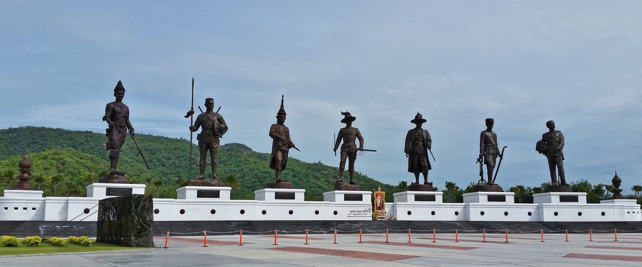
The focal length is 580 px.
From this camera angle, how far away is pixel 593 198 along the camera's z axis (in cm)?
6412

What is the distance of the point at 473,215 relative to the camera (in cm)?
3703

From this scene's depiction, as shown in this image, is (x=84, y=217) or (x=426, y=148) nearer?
(x=84, y=217)

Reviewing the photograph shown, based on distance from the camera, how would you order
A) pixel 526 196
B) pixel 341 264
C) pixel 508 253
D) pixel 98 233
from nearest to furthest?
1. pixel 341 264
2. pixel 508 253
3. pixel 98 233
4. pixel 526 196

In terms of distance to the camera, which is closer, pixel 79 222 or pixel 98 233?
pixel 98 233

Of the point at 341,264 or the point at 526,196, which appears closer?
the point at 341,264

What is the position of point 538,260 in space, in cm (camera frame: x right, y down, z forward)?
(535, 311, 1416)

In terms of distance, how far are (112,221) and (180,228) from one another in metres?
9.44

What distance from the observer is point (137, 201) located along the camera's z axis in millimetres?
18344

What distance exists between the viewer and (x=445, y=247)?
19422mm

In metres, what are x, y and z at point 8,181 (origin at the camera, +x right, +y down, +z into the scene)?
(-37.28, 5.71, 68.69)

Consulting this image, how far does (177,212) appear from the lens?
103 ft

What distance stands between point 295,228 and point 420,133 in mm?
11378

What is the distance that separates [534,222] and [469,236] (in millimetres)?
10251

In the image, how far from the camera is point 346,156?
121ft

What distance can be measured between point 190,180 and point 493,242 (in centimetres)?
1769

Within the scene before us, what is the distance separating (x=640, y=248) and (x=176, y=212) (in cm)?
2202

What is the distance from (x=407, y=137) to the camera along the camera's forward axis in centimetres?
3853

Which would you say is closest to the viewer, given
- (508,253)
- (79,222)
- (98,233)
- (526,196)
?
(508,253)

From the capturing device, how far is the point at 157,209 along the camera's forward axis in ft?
100.0

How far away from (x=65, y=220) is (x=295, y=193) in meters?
12.7

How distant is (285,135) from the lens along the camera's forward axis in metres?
35.0

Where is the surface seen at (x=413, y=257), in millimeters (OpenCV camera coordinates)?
(2399, 3219, 14977)
